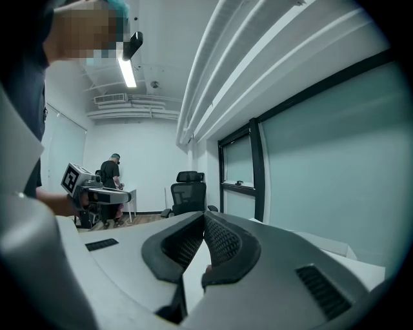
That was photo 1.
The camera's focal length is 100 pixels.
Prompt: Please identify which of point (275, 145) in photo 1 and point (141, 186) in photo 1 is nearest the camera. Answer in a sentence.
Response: Checking point (275, 145) in photo 1 against point (141, 186) in photo 1, the one with less depth is point (275, 145) in photo 1.

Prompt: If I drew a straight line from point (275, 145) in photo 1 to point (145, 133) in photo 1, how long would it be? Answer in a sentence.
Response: Point (145, 133) in photo 1 lies at a distance from point (275, 145) in photo 1 of about 3090 mm.

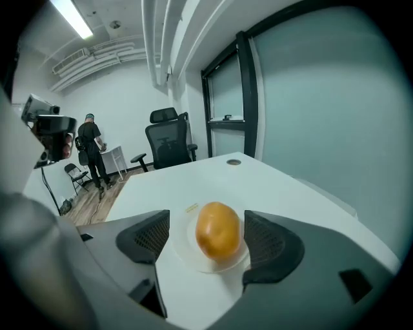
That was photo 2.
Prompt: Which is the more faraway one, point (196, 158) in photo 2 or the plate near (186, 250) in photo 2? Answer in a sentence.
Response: Comparing the plate near (186, 250) in photo 2 and point (196, 158) in photo 2, the more distant object is point (196, 158) in photo 2.

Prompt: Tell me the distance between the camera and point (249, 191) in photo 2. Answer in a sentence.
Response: The estimated depth of point (249, 191) in photo 2 from the camera is 286 mm.

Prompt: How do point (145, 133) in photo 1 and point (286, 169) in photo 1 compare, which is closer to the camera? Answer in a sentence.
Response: Checking point (145, 133) in photo 1 against point (286, 169) in photo 1, the one with less depth is point (286, 169) in photo 1.

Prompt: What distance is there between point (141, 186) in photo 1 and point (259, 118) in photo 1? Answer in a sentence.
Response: The segment joining point (141, 186) in photo 1 and point (259, 118) in photo 1 has a length of 3032 mm.

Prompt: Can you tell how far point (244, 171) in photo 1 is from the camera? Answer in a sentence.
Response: The camera's distance to point (244, 171) in photo 1 comes out to 1396 mm.

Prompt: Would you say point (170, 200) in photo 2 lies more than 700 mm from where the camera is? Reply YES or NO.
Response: NO

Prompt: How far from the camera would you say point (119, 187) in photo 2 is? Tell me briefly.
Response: Point (119, 187) in photo 2 sits 1561 mm from the camera.

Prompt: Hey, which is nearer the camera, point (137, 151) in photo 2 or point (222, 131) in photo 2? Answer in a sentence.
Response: Of point (137, 151) in photo 2 and point (222, 131) in photo 2, the camera is closer to point (222, 131) in photo 2.

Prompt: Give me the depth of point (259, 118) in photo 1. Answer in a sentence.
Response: Judging by eye, point (259, 118) in photo 1 is 1046 mm from the camera.

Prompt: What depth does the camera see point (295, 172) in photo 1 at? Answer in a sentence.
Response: Along the camera's viewing axis, point (295, 172) in photo 1 is 719 mm out.

